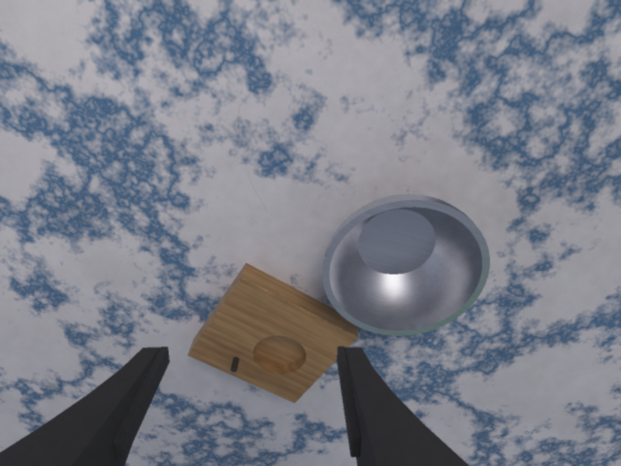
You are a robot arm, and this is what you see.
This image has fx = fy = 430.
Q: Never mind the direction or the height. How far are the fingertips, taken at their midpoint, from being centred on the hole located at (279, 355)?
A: 0.18 meters
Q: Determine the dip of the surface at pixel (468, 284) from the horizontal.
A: 77°
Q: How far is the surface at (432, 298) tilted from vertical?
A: 29°
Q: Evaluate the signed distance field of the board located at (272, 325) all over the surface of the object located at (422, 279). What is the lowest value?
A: 0.03 meters
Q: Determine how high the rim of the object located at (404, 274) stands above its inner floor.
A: 0.04 meters
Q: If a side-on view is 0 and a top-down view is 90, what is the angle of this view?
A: 60°
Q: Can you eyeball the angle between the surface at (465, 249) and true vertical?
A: 29°
